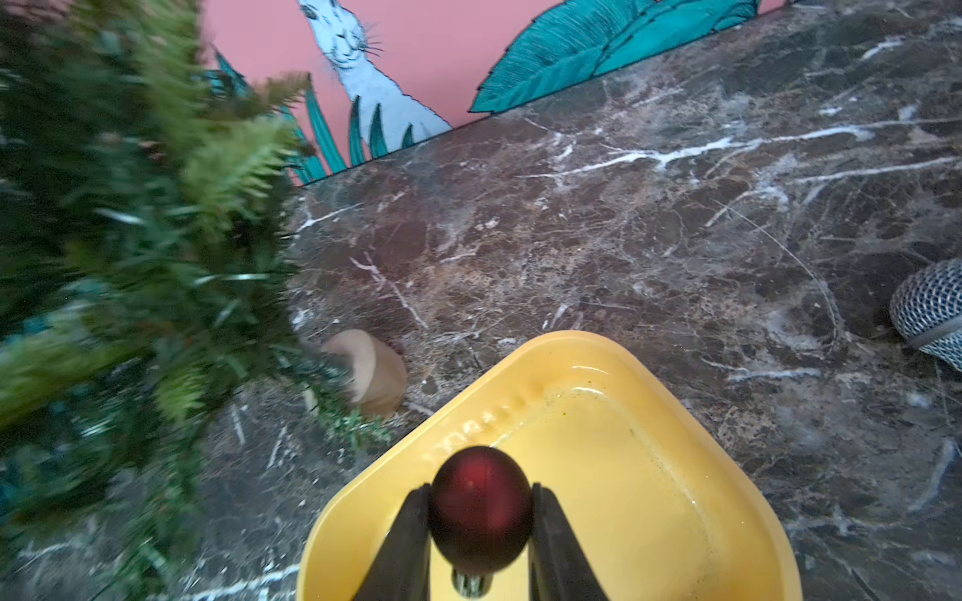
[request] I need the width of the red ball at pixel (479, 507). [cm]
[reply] 2.5 centimeters
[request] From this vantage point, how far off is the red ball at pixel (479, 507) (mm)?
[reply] 78 millimeters
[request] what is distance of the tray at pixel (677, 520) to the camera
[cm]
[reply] 19.8 centimeters
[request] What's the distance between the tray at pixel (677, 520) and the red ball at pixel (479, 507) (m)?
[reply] 0.184 meters
